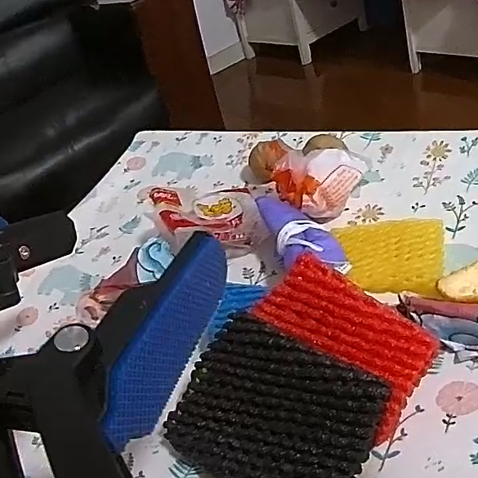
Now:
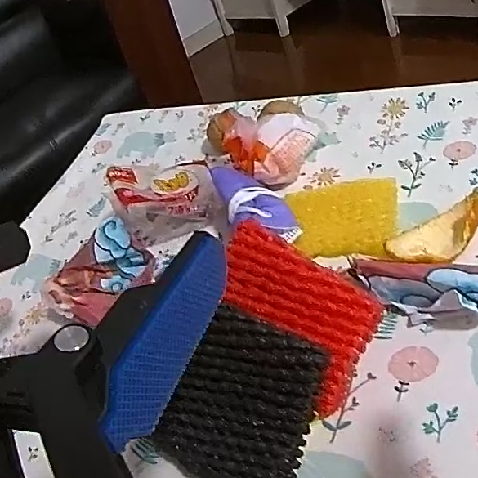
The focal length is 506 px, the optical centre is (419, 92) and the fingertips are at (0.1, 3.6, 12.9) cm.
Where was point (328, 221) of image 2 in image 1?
[377, 257]
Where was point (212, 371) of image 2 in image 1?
[269, 399]
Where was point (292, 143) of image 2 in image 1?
[341, 179]
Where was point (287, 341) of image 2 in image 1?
[353, 373]
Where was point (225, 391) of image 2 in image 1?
[282, 419]
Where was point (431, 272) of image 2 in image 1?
out of view
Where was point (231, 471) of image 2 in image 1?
out of view
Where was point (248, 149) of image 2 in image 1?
[297, 182]
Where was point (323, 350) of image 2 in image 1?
[386, 383]
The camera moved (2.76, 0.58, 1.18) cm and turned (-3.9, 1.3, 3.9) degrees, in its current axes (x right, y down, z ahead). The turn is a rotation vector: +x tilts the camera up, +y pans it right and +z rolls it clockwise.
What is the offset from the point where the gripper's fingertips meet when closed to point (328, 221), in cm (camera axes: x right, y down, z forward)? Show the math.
In image 1: (377, 257)
Lens distortion: small
Without the rotation = (377, 257) rotated by (3.9, -1.3, -3.9) degrees = (376, 223)
Disparity in x = 376 - 328 = 48 px
Pixels from centre = 376 - 419 = -43 px
Depth = (focal length * move right - pixels from centre * move ahead) / disparity = (506 * 2.76 - (-43) * 1.18) / 48 = (1396.56 - (-50.74)) / 48 = 1447.3 / 48 = 30.2 cm
Right of the camera: about -5.6 cm
Down from the camera: about 8.0 cm
From the fingertips = (right, down, depth) - fingertips = (-5.6, 8.0, 30.2) - (0.1, 3.6, 12.9) = (-5.7, 4.4, 17.3) cm
Between the fingers? no
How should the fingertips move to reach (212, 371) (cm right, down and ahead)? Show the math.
In image 1: (269, 399)
Lens distortion: too large to triangulate
Depth by eye: about 17.6 cm
Right of the camera: about -8.7 cm
Down from the camera: about 11.8 cm
From the fingertips = (right, down, depth) - fingertips = (-8.7, 11.8, 17.6) - (0.1, 3.6, 12.9) = (-8.8, 8.2, 4.7) cm
Between the fingers? no
